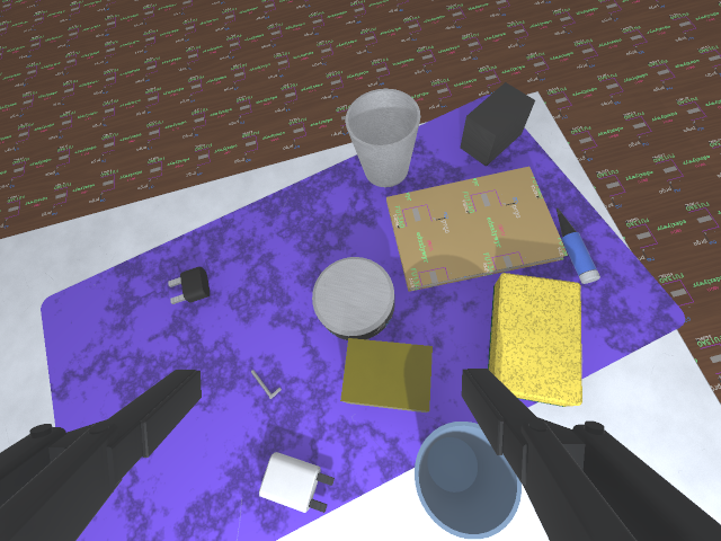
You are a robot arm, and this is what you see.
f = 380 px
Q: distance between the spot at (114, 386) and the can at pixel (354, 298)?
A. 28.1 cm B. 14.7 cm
A
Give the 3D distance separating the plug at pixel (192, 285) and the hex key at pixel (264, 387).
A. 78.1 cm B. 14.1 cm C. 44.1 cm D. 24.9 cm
B
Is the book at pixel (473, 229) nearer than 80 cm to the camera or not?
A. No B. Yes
B
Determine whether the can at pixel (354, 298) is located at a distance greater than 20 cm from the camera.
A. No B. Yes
B
